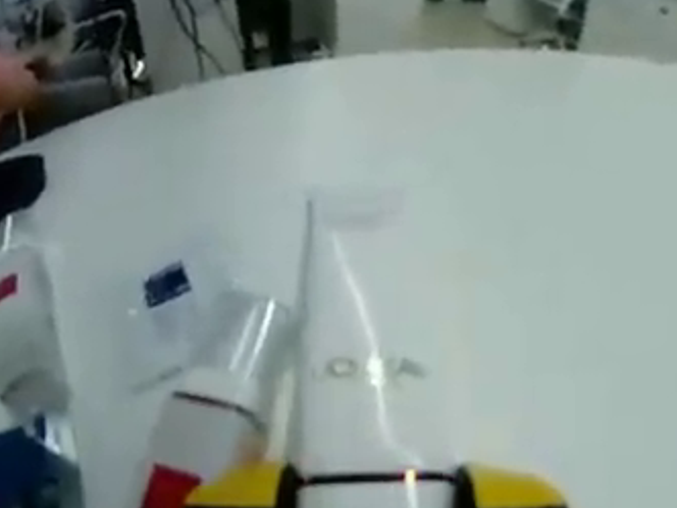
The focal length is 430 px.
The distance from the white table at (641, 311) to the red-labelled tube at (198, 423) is 18 cm.
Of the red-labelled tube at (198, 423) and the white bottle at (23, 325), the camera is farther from the white bottle.
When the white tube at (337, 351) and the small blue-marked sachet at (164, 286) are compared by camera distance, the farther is the small blue-marked sachet.
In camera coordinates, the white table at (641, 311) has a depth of 15 cm.
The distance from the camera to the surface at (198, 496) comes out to 8 cm.
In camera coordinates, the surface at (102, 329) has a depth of 17 cm.
